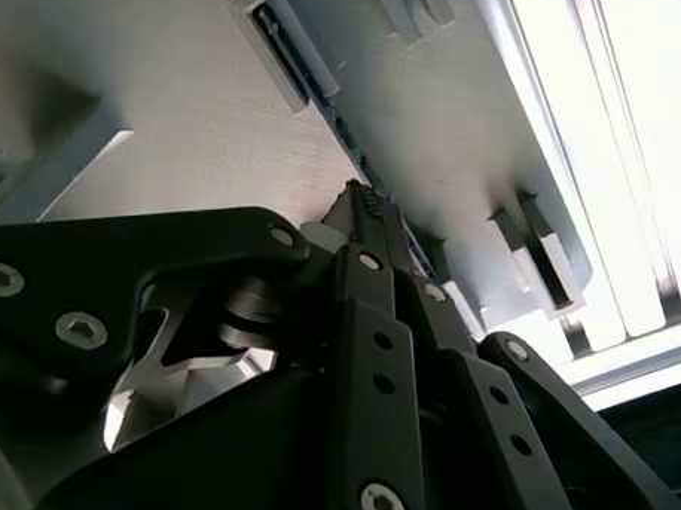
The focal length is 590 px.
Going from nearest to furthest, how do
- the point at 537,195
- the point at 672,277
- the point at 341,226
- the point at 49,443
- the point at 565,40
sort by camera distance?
the point at 49,443
the point at 341,226
the point at 565,40
the point at 537,195
the point at 672,277

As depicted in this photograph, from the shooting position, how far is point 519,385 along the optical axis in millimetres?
115

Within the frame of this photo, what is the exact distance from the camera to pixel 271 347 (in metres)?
0.115

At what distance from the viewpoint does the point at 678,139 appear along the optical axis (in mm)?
204

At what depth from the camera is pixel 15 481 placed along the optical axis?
0.216 feet

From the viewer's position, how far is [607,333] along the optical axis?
252 millimetres

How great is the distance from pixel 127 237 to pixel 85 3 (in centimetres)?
11.5

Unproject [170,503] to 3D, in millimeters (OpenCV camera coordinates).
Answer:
(-18, 27, 62)

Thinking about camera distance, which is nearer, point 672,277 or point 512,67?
point 512,67

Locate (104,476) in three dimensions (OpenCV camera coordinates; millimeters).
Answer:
(-25, 24, 61)

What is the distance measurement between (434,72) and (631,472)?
0.130 m

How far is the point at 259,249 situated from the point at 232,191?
0.335 ft

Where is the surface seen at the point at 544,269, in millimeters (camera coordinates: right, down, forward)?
(70, 5, 204)

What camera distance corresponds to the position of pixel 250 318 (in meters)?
0.113

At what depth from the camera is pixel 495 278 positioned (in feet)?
0.746

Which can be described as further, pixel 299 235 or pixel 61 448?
pixel 299 235

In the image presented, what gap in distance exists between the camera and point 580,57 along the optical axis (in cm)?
18.8

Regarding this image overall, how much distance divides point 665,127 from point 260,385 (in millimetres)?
180

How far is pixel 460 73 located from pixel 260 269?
0.111 meters

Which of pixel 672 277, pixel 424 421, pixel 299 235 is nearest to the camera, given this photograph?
pixel 424 421

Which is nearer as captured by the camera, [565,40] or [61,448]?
[61,448]

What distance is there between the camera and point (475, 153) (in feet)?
0.658

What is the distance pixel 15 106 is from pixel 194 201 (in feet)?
0.215
